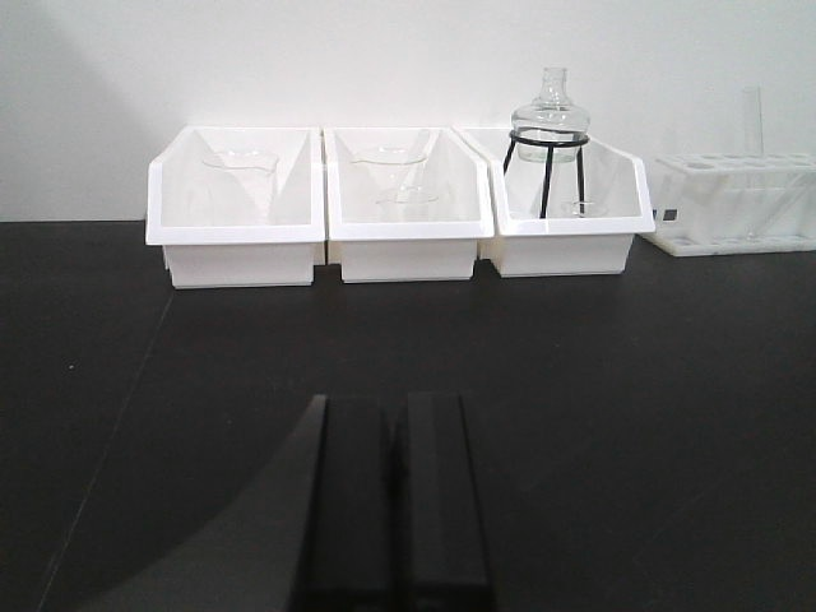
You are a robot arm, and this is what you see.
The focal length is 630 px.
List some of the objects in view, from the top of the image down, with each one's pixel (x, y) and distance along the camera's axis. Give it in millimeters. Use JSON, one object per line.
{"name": "clear test tube", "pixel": [751, 94], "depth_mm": 788}
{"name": "clear glass flask", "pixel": [552, 116], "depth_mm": 627}
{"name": "black metal tripod stand", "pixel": [580, 139], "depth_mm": 637}
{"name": "clear glass beaker", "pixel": [242, 186], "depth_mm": 736}
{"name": "white plastic bin", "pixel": [404, 203], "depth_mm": 727}
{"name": "white plastic bin", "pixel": [706, 204], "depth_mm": 718}
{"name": "white plastic bin", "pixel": [228, 207], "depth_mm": 717}
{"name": "white plastic bin", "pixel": [523, 244], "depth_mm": 620}

